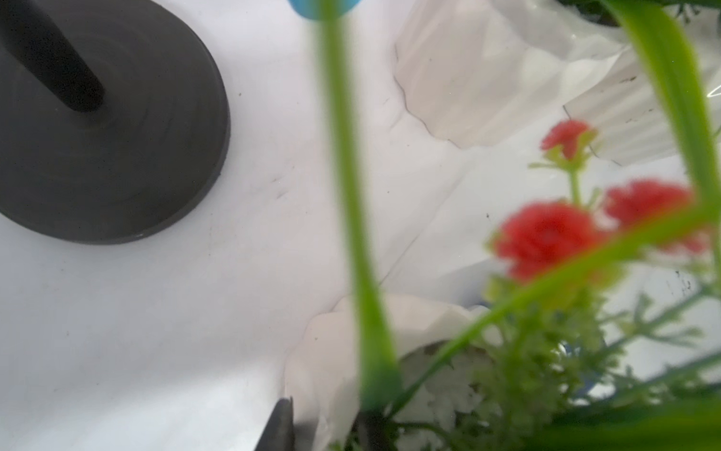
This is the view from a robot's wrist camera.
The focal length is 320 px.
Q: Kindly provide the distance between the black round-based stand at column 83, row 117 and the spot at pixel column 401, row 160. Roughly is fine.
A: About 15 centimetres, straight-line.
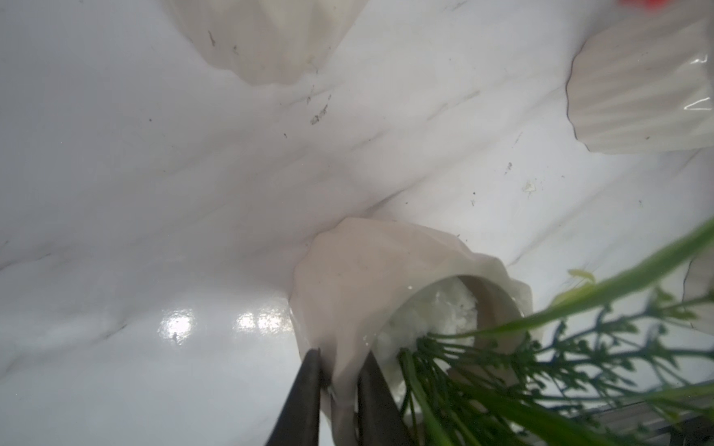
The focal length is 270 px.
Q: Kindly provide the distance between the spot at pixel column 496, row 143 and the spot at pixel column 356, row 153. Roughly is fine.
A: About 10 centimetres, straight-line.
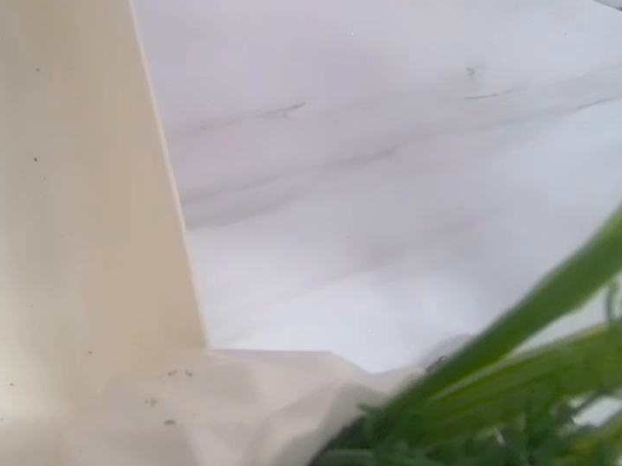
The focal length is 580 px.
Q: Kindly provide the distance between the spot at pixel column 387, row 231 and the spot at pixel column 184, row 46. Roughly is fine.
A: About 14 centimetres, straight-line.
